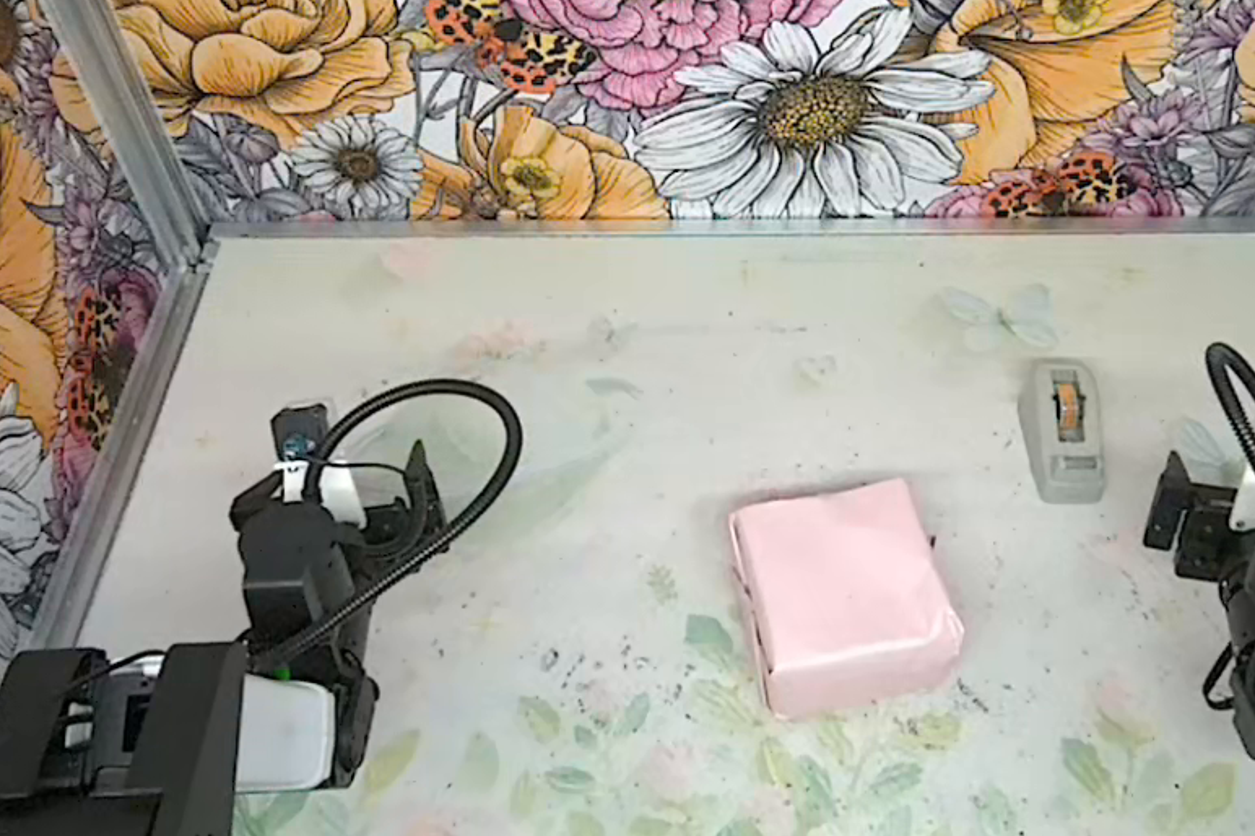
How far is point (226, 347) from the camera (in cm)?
116.0
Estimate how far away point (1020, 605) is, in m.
0.98
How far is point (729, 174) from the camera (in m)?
1.25
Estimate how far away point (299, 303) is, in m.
1.20
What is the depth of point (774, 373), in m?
1.14
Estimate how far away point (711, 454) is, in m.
1.07
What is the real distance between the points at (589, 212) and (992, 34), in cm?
44.1
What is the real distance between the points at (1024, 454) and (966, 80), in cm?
35.4
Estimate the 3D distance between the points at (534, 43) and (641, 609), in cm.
51.5
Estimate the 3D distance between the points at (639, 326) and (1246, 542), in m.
0.56
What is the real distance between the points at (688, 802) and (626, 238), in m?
0.59
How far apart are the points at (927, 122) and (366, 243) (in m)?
0.57
